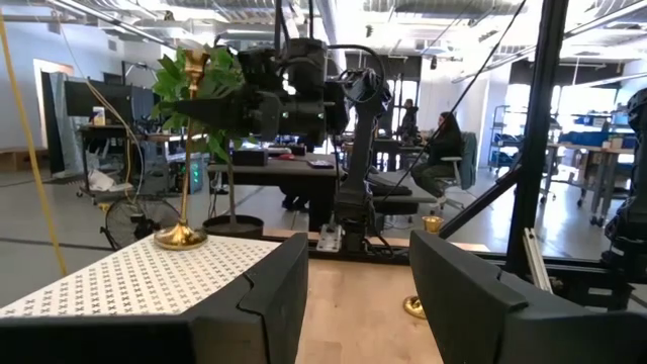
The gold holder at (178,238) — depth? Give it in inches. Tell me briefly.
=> About 16.4 inches.
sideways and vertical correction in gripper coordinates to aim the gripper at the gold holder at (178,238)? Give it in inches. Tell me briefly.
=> Shift 7.9 inches left and 5.9 inches down.
